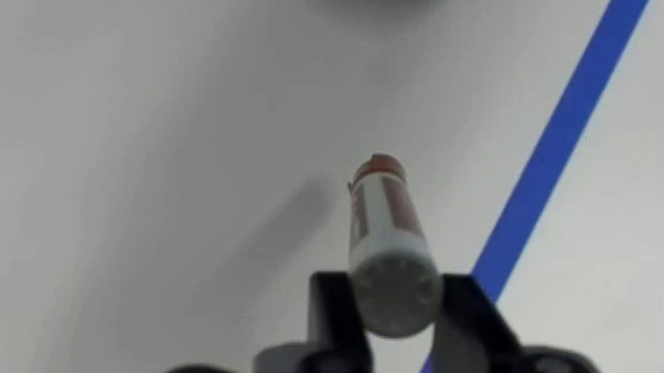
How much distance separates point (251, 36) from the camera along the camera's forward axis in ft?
1.032

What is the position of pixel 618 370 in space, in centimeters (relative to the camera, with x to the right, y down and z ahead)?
(14.7, 9.6, 46.0)

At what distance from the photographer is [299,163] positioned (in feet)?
1.091

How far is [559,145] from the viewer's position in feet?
1.364

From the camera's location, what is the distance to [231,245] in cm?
31.8

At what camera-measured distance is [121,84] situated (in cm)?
28.6

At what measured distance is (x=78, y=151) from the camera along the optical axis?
0.916ft

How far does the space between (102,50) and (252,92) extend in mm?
60

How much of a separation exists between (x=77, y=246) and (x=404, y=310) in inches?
5.90

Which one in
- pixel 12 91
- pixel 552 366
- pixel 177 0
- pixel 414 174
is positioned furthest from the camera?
pixel 414 174

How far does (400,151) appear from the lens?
1.185 feet

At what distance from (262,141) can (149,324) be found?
8.0cm

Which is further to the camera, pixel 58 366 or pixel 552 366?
pixel 58 366

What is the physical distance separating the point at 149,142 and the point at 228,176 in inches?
1.36

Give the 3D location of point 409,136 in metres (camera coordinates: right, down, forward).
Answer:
(0.032, -0.021, 0.363)

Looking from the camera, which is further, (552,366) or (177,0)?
(177,0)

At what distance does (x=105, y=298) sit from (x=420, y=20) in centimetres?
17.1

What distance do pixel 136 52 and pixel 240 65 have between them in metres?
0.041

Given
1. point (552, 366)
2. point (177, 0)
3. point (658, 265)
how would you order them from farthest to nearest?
point (658, 265) > point (177, 0) > point (552, 366)

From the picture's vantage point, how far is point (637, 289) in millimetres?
465

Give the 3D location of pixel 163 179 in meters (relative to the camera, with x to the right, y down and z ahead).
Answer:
(-0.060, -0.003, 0.299)

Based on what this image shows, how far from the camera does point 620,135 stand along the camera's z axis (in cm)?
44.0

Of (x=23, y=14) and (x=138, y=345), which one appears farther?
(x=138, y=345)
